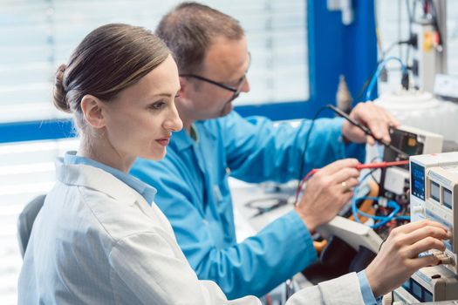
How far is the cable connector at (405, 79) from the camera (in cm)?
199.2
